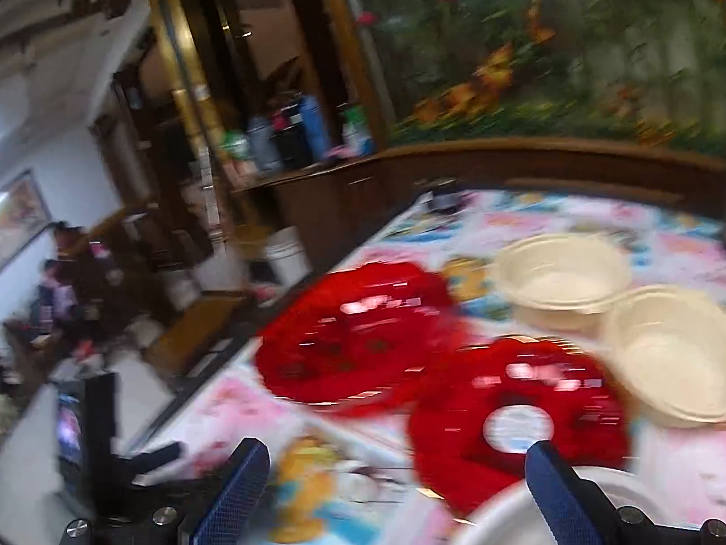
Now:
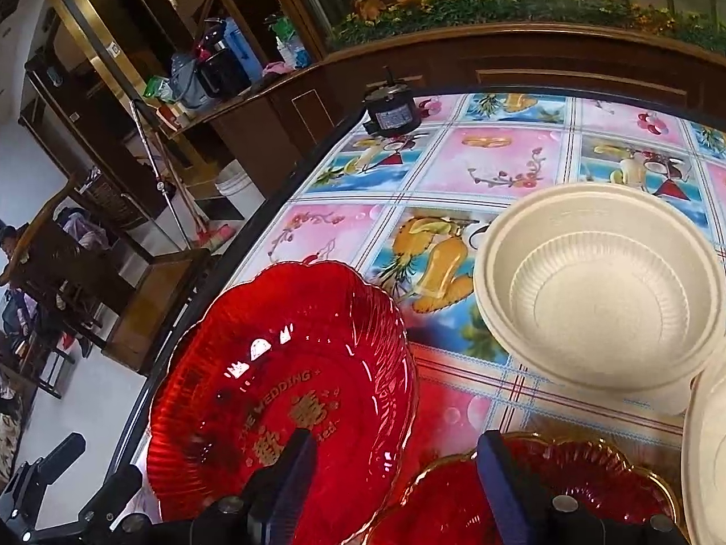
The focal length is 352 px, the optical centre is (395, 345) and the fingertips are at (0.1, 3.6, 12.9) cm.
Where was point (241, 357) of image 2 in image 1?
[338, 311]
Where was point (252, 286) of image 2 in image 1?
[352, 272]
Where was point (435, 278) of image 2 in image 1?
[468, 286]
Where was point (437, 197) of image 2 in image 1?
[471, 249]
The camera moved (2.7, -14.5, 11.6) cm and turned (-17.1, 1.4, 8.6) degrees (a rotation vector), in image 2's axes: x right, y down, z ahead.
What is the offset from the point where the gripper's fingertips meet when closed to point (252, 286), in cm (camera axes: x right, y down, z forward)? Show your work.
Match in image 1: (352, 272)
Lens distortion: small
Without the rotation = (352, 272) rotated by (17.1, -1.4, -8.6) degrees = (318, 161)
Parallax in y = 161 − 286 = -125 px
Pixels from centre = 161 − 345 = -184 px
Depth = (focal length × move down − pixels from centre × move ahead) ÷ parallax = (352 × (-14.5) − (-184) × 11.6) ÷ (-125) = (-5104 − (-2134.4)) ÷ (-125) = -2969.6 ÷ (-125) = 23.8 cm
Right of the camera ≈ -10.4 cm
Down from the camera ≈ -4.2 cm
From the fingertips = (right, down, depth) − fingertips = (-10.4, -4.2, 23.8) − (0.1, 3.6, 12.9) = (-10.5, -7.8, 10.9) cm
Would closing now pinch that exact spot? no
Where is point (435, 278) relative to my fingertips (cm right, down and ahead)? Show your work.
Match in image 1: (468, 286)
Lens distortion: small
Without the rotation = (468, 286) rotated by (17.1, -1.4, -8.6) degrees = (447, 158)
Parallax in y = 158 − 278 = -120 px
Pixels from centre = 158 − 345 = -187 px
Depth = (focal length × move down − pixels from centre × move ahead) ÷ parallax = (352 × (-14.5) − (-187) × 11.6) ÷ (-120) = (-5104 − (-2169.2)) ÷ (-120) = -2934.8 ÷ (-120) = 24.5 cm
Right of the camera = (x − centre x) × depth ÷ focal length = (435 − 395) × 24.5 ÷ 352 = 2.8 cm
Down from the camera = (y − centre y) × depth ÷ focal length = (278 − 345) × 24.5 ÷ 352 = -4.7 cm
From the fingertips = (right, down, depth) − fingertips = (2.8, -4.7, 24.5) − (0.1, 3.6, 12.9) = (2.7, -8.3, 11.6) cm
Would closing now pinch that exact spot? no
